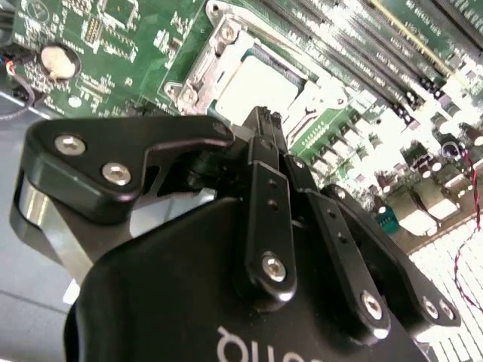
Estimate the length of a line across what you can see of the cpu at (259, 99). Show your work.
Real size ≈ 3.9 cm
Endpoints: (230, 80), (281, 114)
Apparent size = √((281 − 230)² + (114 − 80)²) = 61 px
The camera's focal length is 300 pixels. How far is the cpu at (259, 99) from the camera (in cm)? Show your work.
Depth = focal length × real size / apparent size = 300 × 3.9 / 61 = 19.2 cm
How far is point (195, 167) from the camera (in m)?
0.114
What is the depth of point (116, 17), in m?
0.172
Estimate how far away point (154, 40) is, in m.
0.179
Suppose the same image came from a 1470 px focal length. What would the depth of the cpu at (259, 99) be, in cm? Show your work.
Depth = focal length × real size / apparent size = 1470 × 3.9 / 61 = 94.0 cm
